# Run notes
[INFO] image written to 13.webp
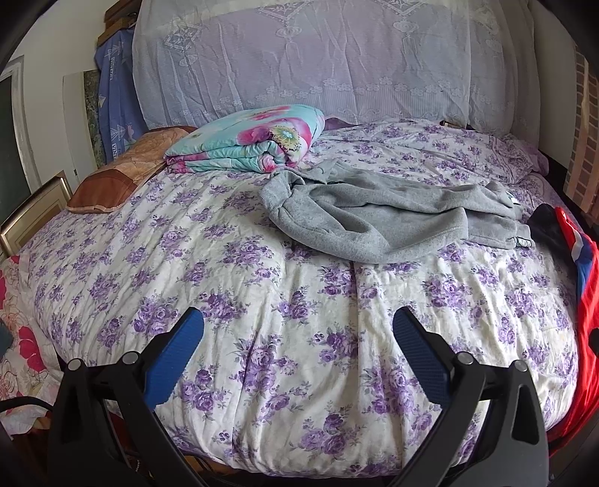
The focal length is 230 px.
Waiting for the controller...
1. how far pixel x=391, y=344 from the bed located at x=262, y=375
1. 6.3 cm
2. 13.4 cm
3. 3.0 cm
2
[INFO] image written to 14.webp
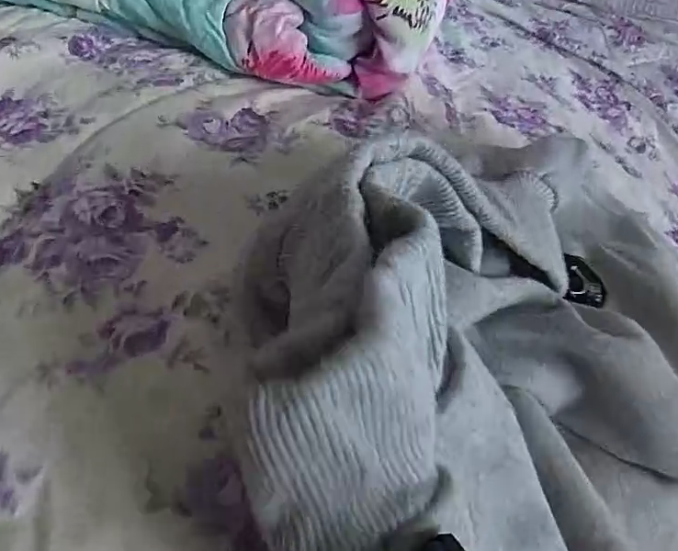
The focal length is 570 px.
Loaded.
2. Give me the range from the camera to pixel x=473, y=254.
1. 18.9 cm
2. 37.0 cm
1
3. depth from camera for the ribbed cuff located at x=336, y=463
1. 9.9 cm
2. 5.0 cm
1
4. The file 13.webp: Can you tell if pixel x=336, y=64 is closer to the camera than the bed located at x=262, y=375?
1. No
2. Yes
1
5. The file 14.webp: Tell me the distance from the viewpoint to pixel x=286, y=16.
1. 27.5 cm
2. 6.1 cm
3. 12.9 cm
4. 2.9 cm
1
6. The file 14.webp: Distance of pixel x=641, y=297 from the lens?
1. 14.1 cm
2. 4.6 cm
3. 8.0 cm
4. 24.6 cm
4
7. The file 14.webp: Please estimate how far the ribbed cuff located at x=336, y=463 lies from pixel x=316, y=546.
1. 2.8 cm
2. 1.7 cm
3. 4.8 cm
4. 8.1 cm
2
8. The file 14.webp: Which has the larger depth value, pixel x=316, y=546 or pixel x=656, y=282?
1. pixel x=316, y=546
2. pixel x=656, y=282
2
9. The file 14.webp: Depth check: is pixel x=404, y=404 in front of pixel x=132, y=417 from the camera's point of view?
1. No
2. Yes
2
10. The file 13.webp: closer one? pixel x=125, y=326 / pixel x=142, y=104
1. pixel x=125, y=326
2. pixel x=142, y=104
1
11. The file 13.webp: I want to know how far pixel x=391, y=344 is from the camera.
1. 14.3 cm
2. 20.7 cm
2
